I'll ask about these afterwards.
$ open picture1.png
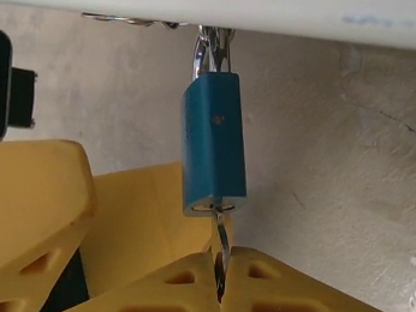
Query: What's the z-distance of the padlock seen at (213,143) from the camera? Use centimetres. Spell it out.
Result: nine centimetres
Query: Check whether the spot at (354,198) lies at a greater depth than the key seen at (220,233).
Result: yes
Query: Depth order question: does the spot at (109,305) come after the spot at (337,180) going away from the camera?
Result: no
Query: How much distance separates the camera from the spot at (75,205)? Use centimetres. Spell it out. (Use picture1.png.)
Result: eight centimetres
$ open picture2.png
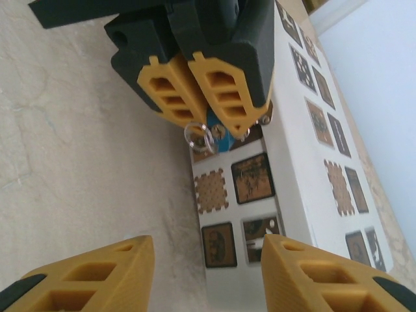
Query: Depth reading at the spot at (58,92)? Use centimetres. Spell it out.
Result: nineteen centimetres
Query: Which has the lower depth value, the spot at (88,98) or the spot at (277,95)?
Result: the spot at (277,95)
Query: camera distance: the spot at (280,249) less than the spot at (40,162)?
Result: yes
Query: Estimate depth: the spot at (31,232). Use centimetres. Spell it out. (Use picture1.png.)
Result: eight centimetres
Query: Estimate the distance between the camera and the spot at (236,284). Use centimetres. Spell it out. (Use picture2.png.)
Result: seventeen centimetres
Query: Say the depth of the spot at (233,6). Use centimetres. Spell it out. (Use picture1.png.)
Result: seven centimetres
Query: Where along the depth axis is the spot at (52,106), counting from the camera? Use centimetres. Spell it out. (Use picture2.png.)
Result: eighteen centimetres
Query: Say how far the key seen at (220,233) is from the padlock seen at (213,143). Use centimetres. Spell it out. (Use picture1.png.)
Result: two centimetres
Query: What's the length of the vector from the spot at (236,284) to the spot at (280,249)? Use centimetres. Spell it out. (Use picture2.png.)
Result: ten centimetres
